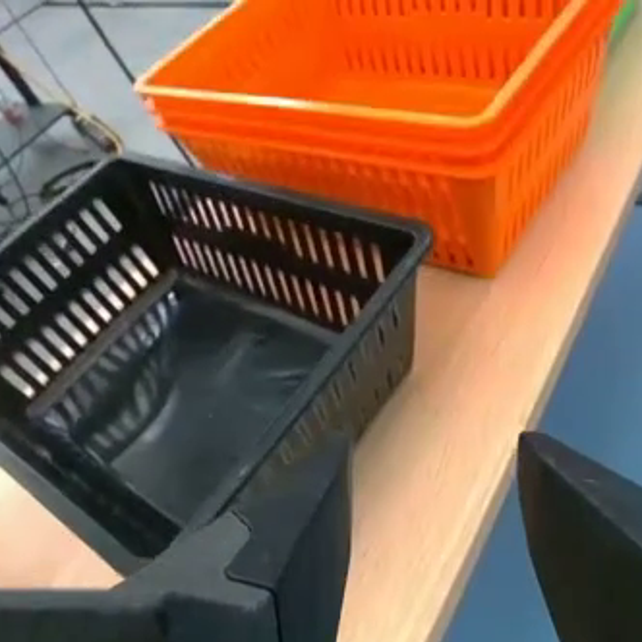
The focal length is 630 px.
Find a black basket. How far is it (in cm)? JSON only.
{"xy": [175, 331], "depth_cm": 25.6}
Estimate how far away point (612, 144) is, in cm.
25.7
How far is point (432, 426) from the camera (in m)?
0.20
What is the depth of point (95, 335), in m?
0.26
